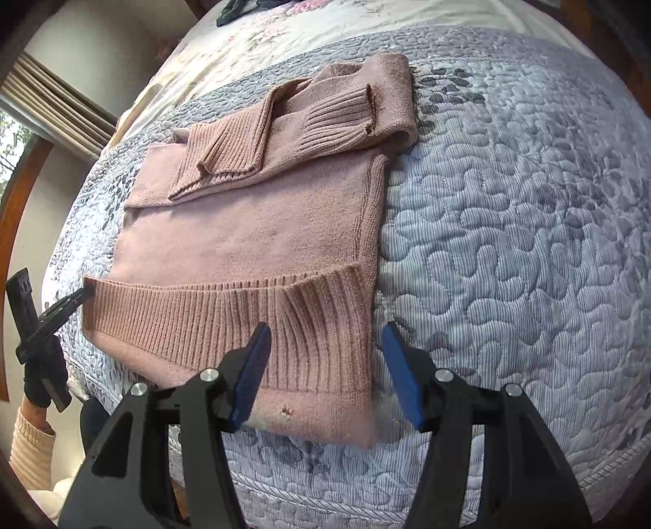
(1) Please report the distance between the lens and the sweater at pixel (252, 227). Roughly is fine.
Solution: 24 centimetres.
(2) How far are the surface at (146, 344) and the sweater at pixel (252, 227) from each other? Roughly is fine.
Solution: 18 centimetres.
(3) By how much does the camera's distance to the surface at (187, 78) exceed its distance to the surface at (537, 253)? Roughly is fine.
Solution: 39 centimetres.
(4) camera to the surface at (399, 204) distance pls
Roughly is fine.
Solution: 19 centimetres.
